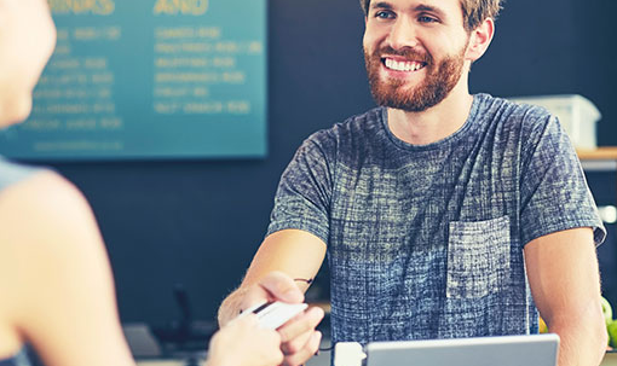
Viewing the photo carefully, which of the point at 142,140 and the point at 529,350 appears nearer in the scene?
the point at 529,350

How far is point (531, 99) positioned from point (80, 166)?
1.69m

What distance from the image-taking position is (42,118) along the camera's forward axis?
3.15 m

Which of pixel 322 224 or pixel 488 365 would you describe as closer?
pixel 488 365

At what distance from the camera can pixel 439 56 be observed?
63.9 inches

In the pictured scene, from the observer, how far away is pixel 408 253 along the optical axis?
1.56 meters

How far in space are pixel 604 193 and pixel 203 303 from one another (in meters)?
1.47

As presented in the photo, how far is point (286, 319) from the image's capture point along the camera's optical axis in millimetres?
1028

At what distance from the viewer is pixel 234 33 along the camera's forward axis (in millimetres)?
3096

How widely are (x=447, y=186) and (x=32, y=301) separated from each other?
3.51ft

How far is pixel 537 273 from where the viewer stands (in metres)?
1.40

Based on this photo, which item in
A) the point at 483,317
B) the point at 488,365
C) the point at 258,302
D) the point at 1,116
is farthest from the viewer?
the point at 483,317

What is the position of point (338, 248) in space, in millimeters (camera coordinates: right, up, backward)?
(58, -128, -1605)

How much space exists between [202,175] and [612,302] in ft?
4.99

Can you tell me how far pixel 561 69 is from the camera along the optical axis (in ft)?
9.88

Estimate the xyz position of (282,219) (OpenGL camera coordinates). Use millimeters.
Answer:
(-50, -70, -1590)

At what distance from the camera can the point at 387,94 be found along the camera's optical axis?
63.3 inches

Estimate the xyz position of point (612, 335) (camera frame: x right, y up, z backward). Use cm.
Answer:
(53, -26, -142)

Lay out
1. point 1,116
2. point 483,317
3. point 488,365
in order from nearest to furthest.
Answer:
1. point 1,116
2. point 488,365
3. point 483,317

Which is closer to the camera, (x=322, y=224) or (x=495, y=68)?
(x=322, y=224)

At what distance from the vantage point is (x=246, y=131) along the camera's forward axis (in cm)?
307

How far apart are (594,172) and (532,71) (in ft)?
1.71

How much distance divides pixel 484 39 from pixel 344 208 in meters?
0.49
